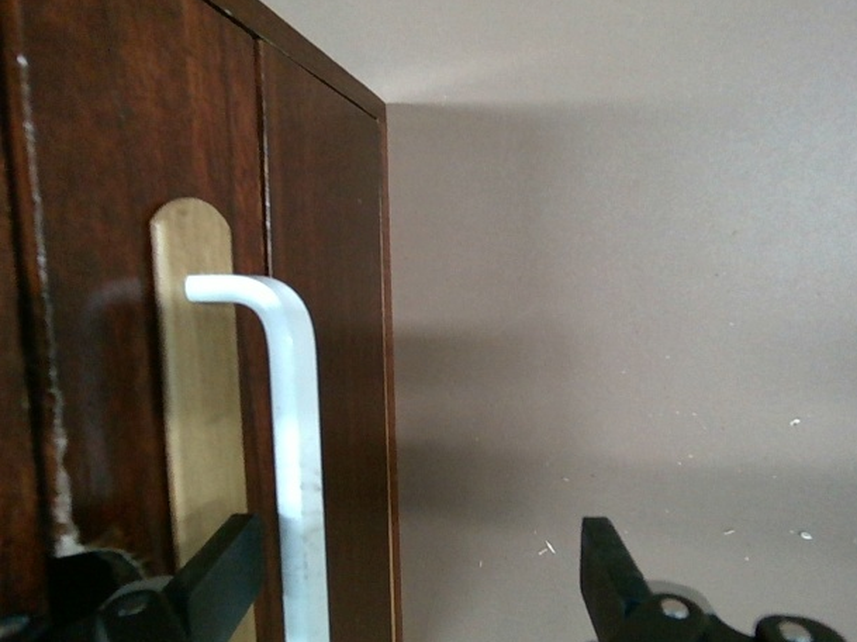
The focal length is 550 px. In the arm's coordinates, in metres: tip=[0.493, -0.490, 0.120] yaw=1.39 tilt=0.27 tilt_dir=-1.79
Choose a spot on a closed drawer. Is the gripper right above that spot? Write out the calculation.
Closed drawer: at (125, 276)
Spot straight below the gripper: (500, 435)
Offset right in the image: about -0.061 m
Offset up in the image: about 0.081 m
Image right, in the arm's axes = (cos(yaw), sin(yaw)) = (cos(1.39), sin(1.39)) = (0.180, 0.984)
Image up, in the arm's axes = (-sin(yaw), cos(yaw)) = (-0.984, 0.180)
Move = offset right * image right + offset up * image up = -0.061 * (0.180, 0.984) + 0.081 * (-0.984, 0.180) = (-0.091, -0.045) m
Goal = tip + move = (0.493, -0.490) + (-0.091, -0.045) = (0.402, -0.535) m
Distance to move = sqrt((-0.091)^2 + (-0.045)^2) = 0.102 m
Lined up (within 0.02 m)? 0.102 >= 0.02, so no
